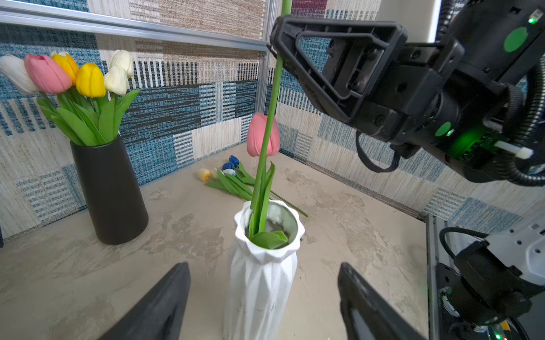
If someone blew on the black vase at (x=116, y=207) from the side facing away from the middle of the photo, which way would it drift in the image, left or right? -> right
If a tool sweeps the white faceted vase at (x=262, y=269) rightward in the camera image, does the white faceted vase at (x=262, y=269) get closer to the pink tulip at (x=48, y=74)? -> no
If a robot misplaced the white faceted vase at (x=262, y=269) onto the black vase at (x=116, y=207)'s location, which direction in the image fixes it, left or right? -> right
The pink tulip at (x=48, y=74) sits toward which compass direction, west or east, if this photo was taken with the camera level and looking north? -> west
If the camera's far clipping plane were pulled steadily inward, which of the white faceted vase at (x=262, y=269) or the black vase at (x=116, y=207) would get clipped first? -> the black vase
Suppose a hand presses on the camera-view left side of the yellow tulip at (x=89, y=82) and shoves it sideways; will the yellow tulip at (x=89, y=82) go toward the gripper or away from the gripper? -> toward the gripper
